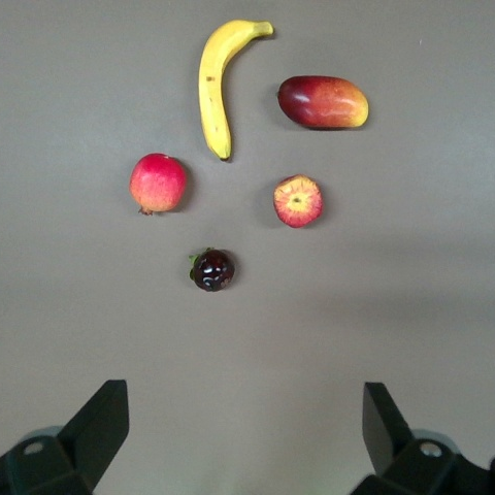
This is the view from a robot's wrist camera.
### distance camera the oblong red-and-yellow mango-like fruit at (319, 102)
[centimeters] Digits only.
51.2

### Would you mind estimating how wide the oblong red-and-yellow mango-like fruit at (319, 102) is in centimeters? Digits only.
6.4

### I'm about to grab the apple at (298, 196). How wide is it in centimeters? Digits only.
6.2

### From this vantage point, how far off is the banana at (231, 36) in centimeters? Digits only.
52.5

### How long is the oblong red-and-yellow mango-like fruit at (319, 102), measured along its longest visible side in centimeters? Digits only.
11.7

